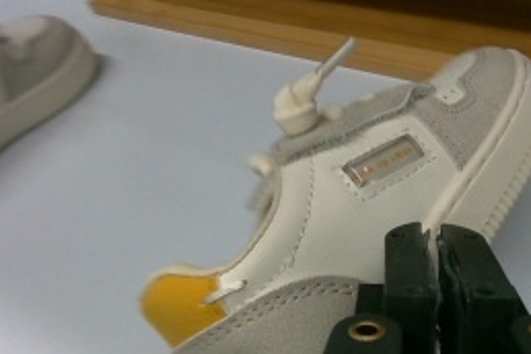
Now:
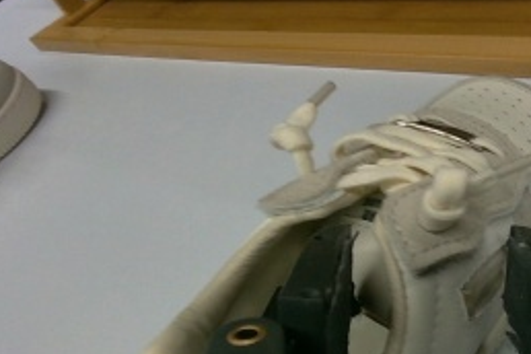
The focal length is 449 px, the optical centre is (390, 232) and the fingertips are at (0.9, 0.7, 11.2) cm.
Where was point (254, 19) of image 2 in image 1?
[307, 16]
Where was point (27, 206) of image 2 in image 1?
[80, 163]
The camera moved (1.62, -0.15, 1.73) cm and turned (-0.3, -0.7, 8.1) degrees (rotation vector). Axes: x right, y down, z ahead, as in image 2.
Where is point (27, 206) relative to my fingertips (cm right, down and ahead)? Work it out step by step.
In image 1: (80, 163)
Lens distortion: small
Without the rotation = (80, 163) rotated by (0.3, 0.7, -8.1) degrees = (81, 205)
Parallax in x = 81 - 27 = 54 px
Pixels from centre = 81 - 390 = -309 px
Depth = (focal length * move right - pixels from centre * move ahead) / parallax = (449 * 1.62 - (-309) * 1.73) / 54 = (727.38 - (-534.57)) / 54 = 1261.95 / 54 = 23.4 cm
Right of the camera ≈ -19.1 cm
Down from the camera ≈ -1.3 cm
From the fingertips = (right, down, depth) - fingertips = (-19.1, -1.3, 23.4) - (0.9, 0.7, 11.2) = (-20.0, -2.0, 12.2) cm
Between the fingers? no
